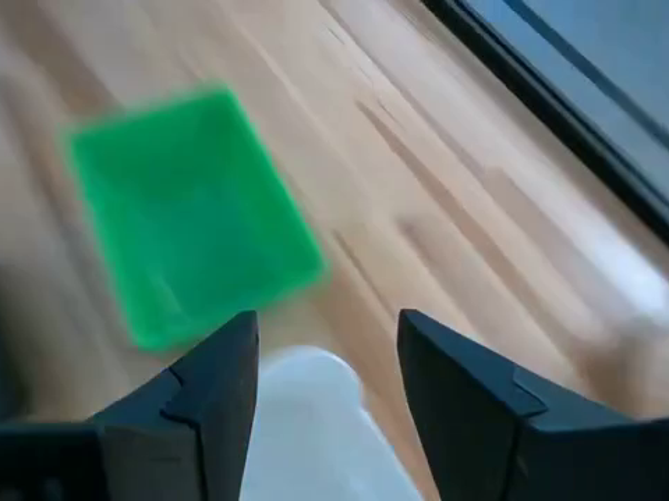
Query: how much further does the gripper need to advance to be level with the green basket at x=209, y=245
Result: That'd be 8.5 in.
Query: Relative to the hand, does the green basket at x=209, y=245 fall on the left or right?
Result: It's left for the green basket at x=209, y=245.
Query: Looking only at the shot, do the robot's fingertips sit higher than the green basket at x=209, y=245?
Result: No.
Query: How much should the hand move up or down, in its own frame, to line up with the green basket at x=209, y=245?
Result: Move the gripper 2.2 in down.
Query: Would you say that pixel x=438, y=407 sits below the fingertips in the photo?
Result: Yes.
